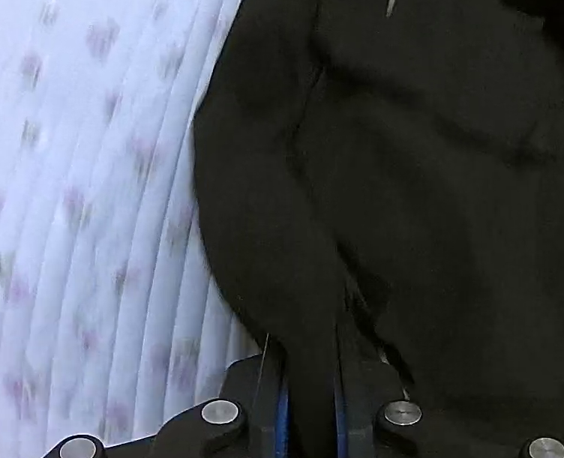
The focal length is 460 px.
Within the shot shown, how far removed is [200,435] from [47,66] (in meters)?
0.191

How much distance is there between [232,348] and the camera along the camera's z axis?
0.186 meters

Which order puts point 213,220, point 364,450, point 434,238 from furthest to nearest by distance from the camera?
point 434,238 > point 213,220 > point 364,450

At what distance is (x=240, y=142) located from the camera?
180 millimetres

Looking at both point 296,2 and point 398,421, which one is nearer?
point 398,421

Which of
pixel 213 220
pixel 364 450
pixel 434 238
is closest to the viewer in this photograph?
pixel 364 450

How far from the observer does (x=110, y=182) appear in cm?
18.9

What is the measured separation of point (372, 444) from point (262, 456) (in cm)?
1.9

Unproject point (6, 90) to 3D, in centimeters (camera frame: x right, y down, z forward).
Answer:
(-13.1, -6.2, 18.2)

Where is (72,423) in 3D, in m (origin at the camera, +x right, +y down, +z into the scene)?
(-0.084, 0.078, 0.158)

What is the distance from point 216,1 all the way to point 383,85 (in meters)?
0.104

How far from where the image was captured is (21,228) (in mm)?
171

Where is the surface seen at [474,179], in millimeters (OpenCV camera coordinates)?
(98, -25, 220)

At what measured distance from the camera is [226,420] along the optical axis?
77 mm

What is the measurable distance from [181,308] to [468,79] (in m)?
0.199

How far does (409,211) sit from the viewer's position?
20.1 centimetres

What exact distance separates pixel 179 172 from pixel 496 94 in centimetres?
18.9

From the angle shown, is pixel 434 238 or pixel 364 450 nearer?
pixel 364 450

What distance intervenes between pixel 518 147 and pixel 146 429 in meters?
0.242

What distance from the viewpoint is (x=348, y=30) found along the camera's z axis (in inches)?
8.69

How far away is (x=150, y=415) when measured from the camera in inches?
6.67

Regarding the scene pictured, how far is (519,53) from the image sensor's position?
0.885ft
